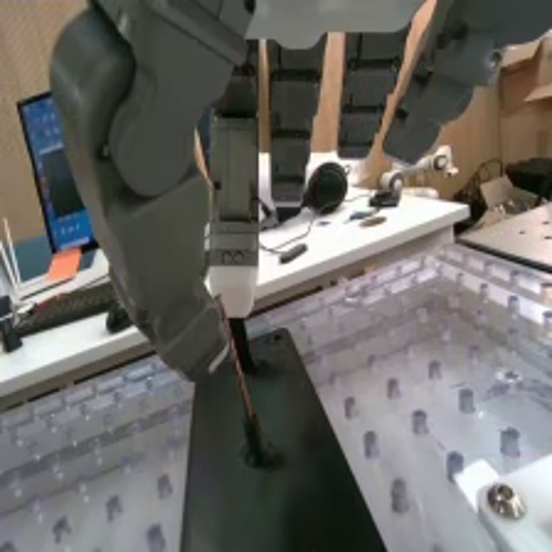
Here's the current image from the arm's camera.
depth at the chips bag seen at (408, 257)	Chips bag not visible.
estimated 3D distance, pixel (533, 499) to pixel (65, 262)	998 millimetres.
